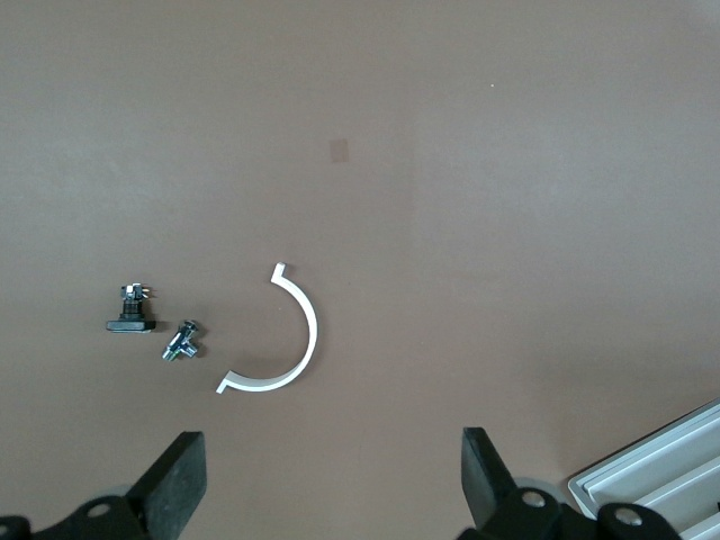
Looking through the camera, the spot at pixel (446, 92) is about 56 centimetres away.
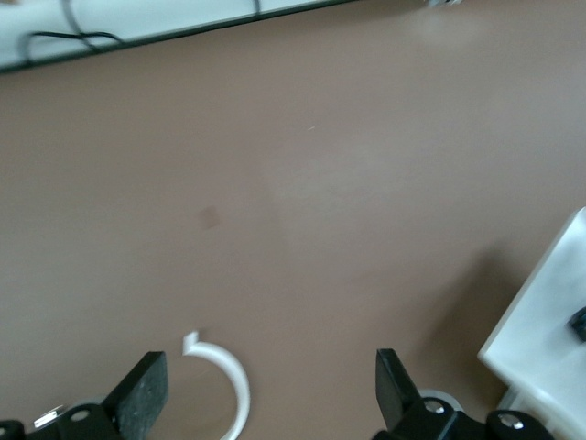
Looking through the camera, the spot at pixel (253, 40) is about 56 centimetres away.
